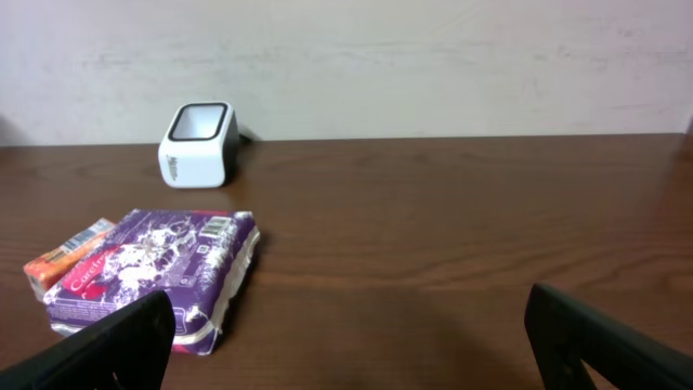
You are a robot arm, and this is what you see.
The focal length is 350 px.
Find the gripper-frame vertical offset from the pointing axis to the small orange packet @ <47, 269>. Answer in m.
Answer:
down 0.103
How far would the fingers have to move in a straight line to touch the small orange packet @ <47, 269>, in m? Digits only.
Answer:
0.308
